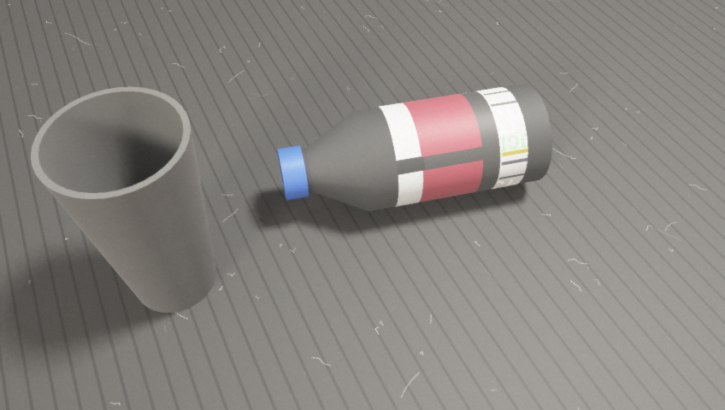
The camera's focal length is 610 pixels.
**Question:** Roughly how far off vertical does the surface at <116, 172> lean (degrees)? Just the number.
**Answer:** 5

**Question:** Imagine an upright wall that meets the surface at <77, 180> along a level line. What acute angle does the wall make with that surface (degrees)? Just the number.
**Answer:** 5

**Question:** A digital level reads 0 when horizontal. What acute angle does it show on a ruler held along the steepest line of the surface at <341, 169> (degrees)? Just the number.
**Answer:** 54

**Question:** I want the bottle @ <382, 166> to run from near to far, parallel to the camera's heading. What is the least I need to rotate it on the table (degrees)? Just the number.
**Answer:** 76

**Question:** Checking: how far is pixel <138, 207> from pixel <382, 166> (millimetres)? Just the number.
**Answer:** 134

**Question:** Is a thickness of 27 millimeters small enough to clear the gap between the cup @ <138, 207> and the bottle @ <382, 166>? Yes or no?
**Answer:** Yes

